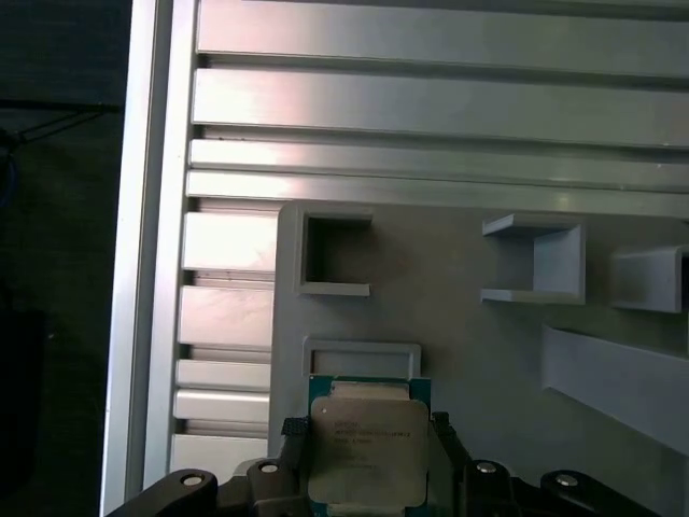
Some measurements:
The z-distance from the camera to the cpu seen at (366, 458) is 15 centimeters.
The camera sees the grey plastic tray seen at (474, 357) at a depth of 22 centimeters.
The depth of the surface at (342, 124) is 23 centimeters.
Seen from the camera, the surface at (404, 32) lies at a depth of 23 centimeters.
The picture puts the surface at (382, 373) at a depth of 21 centimeters.
